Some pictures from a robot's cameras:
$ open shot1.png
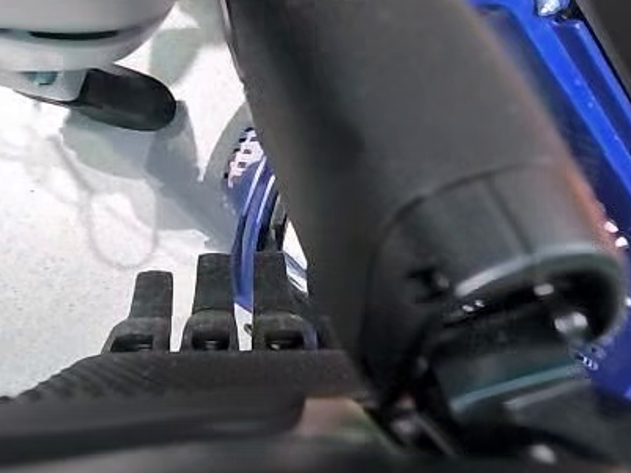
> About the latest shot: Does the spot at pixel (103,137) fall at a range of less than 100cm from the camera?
Yes.
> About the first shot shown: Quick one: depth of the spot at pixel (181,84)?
55.6cm.
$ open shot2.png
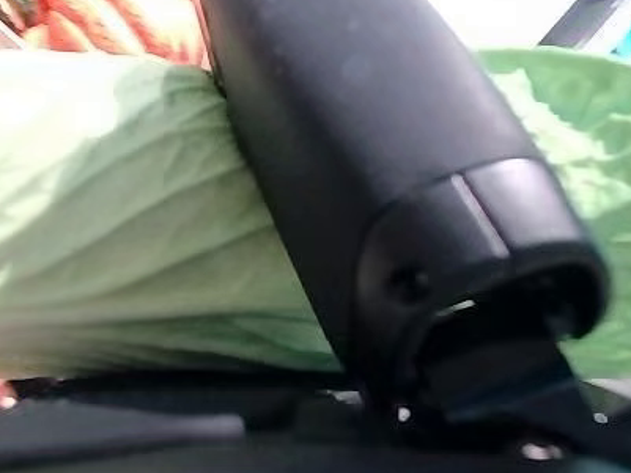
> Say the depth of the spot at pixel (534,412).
6.0cm.
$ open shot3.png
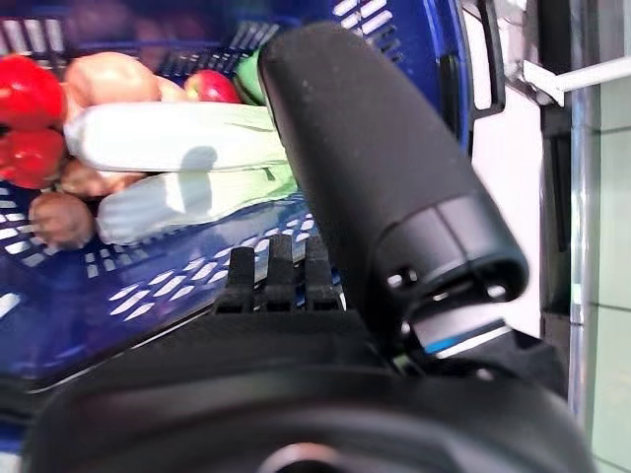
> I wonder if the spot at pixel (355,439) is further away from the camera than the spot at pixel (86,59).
No.
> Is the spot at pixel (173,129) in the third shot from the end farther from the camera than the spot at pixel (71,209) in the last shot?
Yes.
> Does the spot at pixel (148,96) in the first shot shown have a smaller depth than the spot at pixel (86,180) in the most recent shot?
No.
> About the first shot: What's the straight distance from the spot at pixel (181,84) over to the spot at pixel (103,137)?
11.4cm.
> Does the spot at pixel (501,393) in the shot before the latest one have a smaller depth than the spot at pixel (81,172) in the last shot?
Yes.
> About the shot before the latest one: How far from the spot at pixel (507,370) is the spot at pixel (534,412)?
0.6cm.
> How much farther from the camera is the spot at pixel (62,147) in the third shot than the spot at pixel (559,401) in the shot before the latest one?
22.2cm.
